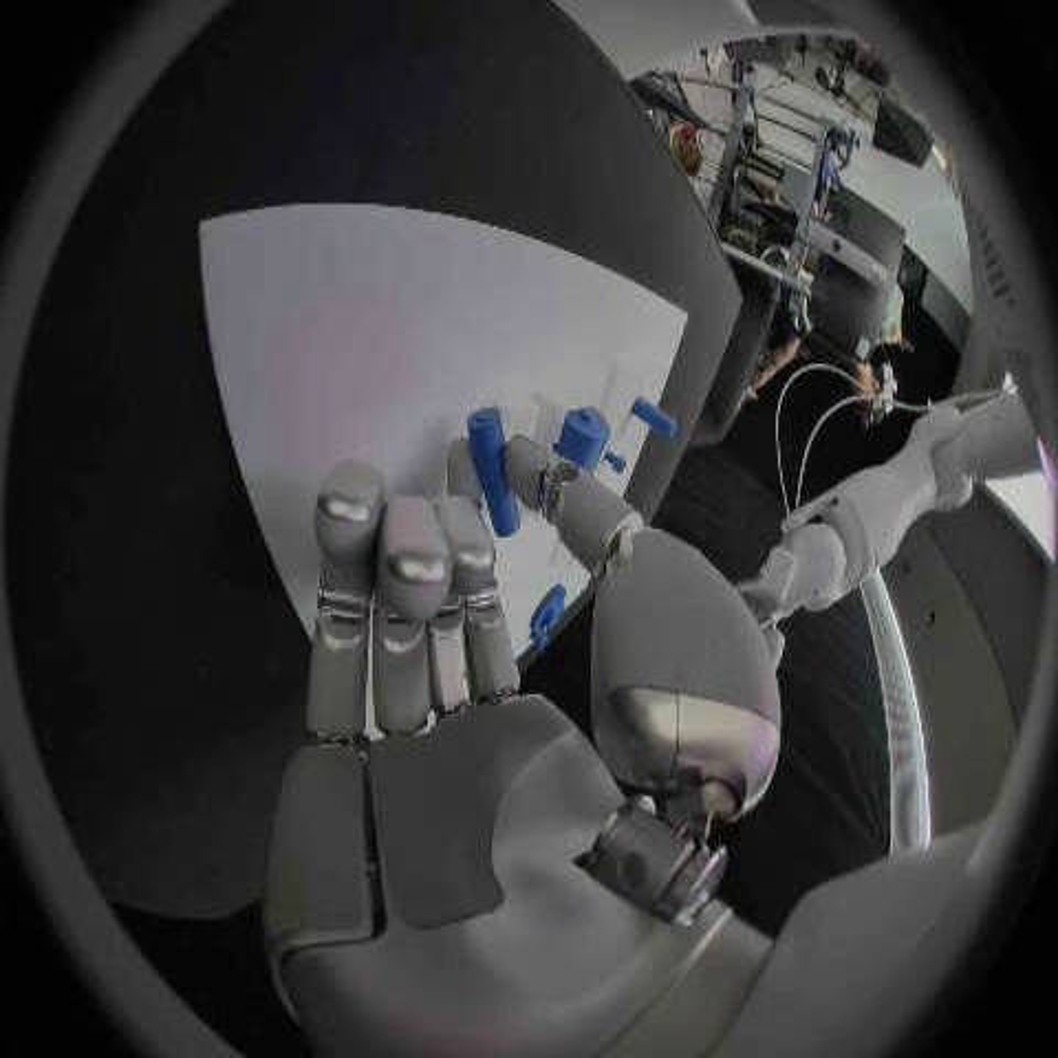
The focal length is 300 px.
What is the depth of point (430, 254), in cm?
8.4
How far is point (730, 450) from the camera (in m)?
2.29
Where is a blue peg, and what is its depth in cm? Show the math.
Pixel: (494, 468)
Opposite edges: (480, 409), (505, 536)
Span in pixels = √((505 - 480)² + (536 - 409)²) = 129 px
Actual span ≈ 5.9 cm
Distance from the camera = focal length × actual span / span in pixels = 300 × 5.9 / 129 = 13.7 cm
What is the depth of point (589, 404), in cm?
20.8
